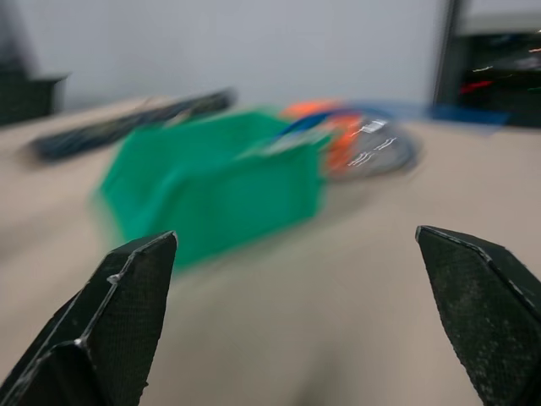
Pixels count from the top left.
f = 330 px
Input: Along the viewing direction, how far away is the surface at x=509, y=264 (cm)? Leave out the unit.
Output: 6.8
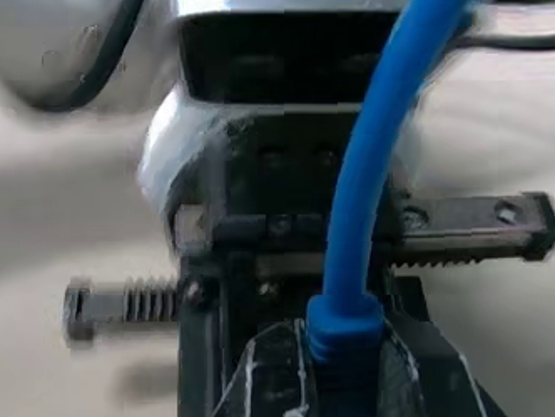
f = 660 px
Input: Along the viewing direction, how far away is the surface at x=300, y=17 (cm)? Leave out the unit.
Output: 9.6
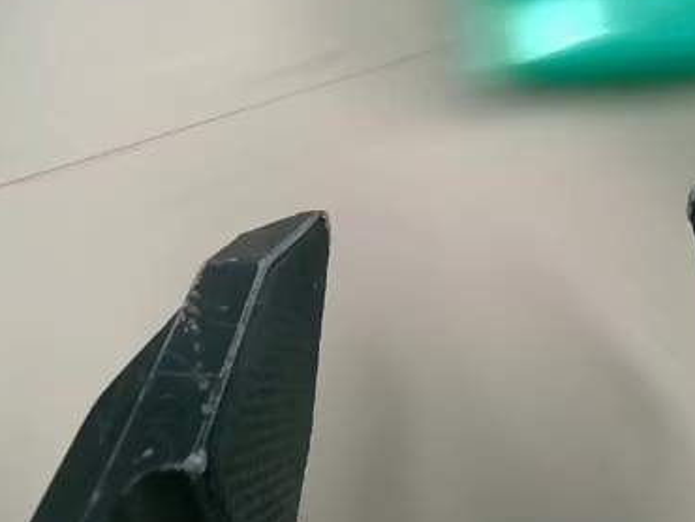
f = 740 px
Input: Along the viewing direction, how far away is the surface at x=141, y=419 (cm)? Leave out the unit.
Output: 6.5
